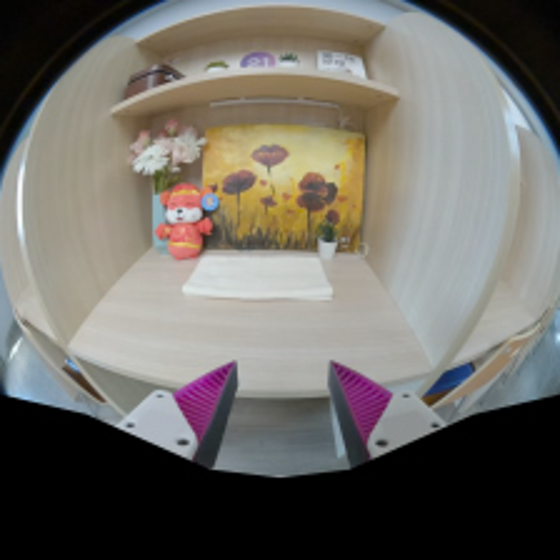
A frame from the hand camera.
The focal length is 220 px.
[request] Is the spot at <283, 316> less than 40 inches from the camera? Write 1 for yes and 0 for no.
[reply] 1
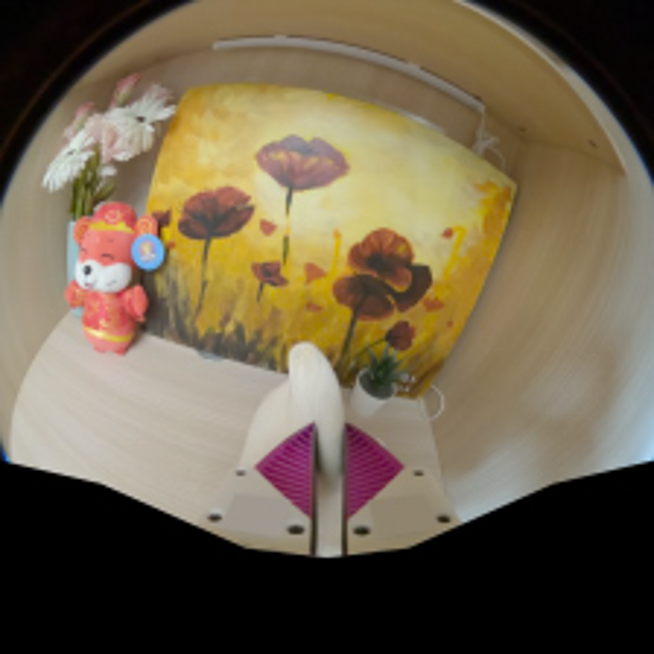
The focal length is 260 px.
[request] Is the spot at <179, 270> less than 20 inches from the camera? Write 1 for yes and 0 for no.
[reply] 1
